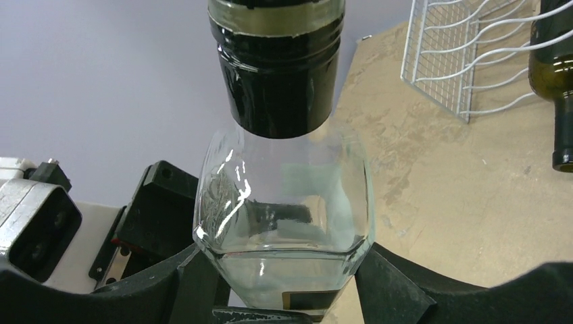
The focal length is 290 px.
The bottle at column 552, row 57 is on the left or the right of the end effector?
Answer: right
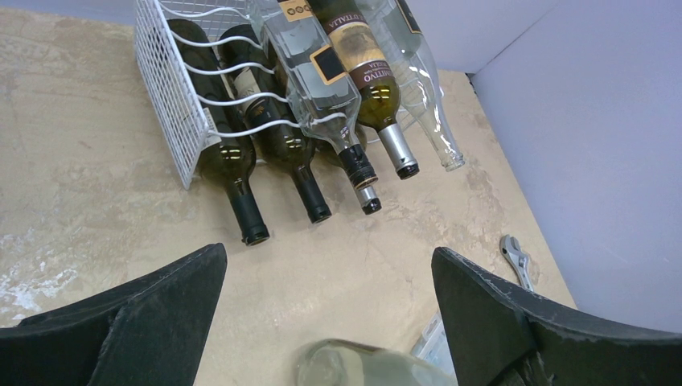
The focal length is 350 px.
The white wine rack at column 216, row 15 is on the left or the right of the end effector?
Answer: left
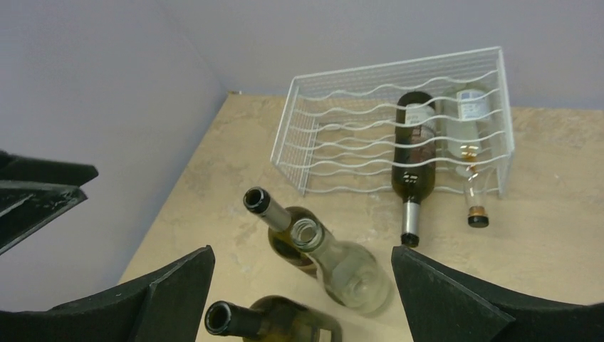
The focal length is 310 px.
The dark bottle at column 280, row 216 is on the left or the right of the end effector?
Answer: left
